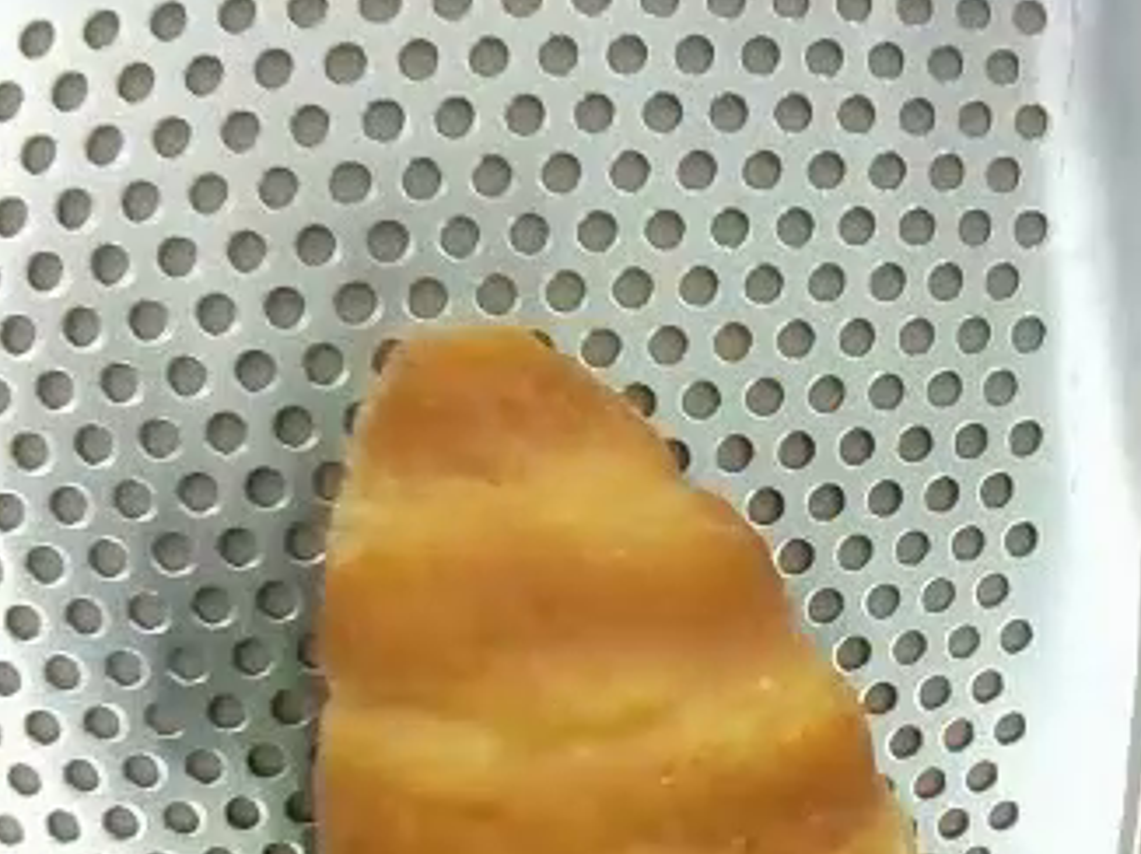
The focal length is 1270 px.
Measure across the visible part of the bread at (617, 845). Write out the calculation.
Actual span ~ 6.4 cm
Edge pixels: (320, 845), (911, 845)
Span in the image = 911 - 320 = 591 px
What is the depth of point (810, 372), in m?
0.15
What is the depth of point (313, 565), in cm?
14.9
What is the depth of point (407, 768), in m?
0.12
